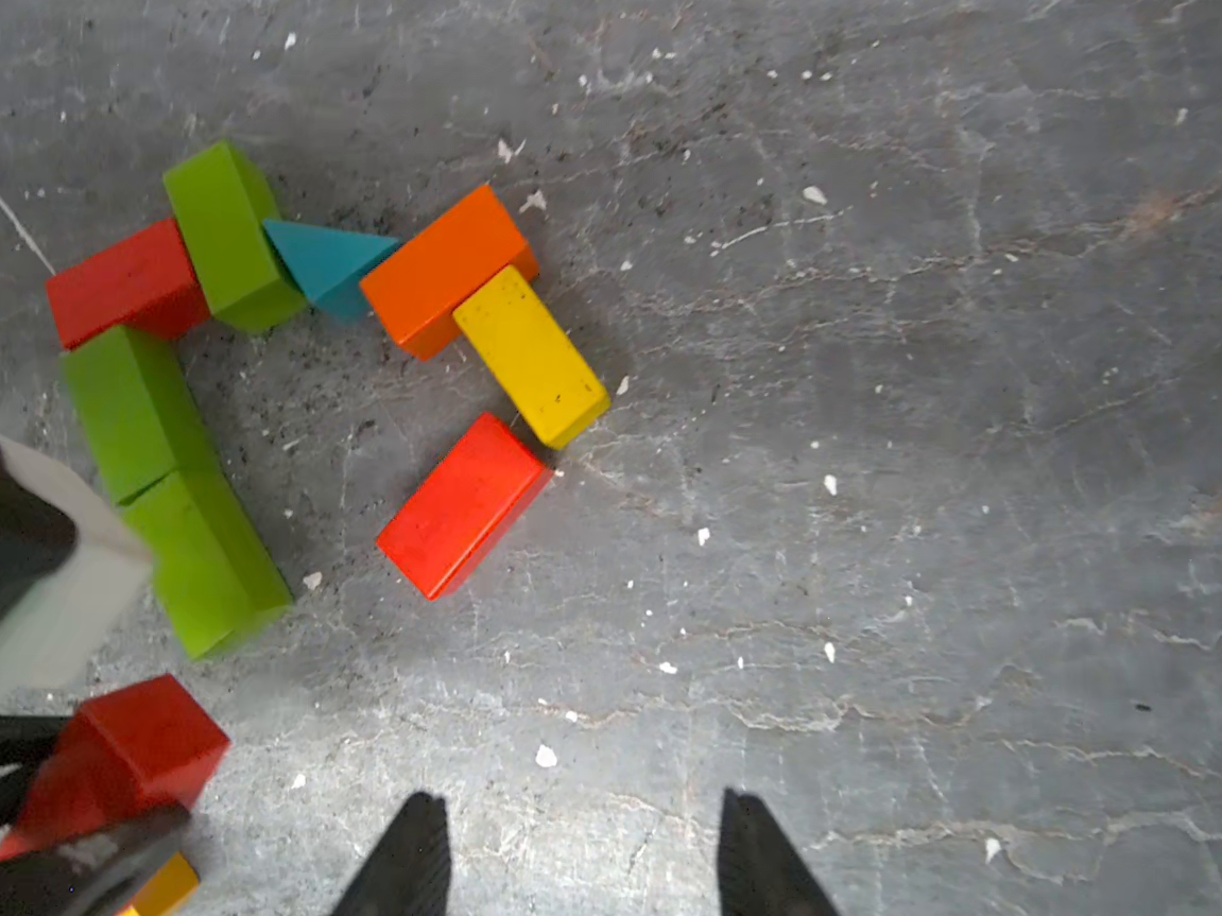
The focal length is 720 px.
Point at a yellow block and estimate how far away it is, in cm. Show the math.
Position in the image: (512, 330)
Opposite edges: (481, 288), (583, 429)
Apparent span = √((583 - 481)² + (429 - 288)²) = 174 px
Real span ≈ 6.1 cm
Distance from the camera = focal length · real span / apparent span = 720 · 6.1 / 174 = 25.2 cm
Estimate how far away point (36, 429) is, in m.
0.309
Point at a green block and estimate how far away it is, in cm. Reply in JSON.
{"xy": [221, 197], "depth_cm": 27.7}
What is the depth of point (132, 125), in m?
0.320
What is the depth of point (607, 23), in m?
0.298
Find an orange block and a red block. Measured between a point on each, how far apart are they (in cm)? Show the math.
Orange block: pixel (441, 269), depth ≈ 26.3 cm
Red block: pixel (491, 477), depth ≈ 25.2 cm
Gap in the image plane ≈ 7.3 cm
Depth gap = 26.3 - 25.2 = 1.1 cm
Total distance = √(gap in the image plane² + depth gap²) = √(7.3² + 1.1²) = 7.4 cm
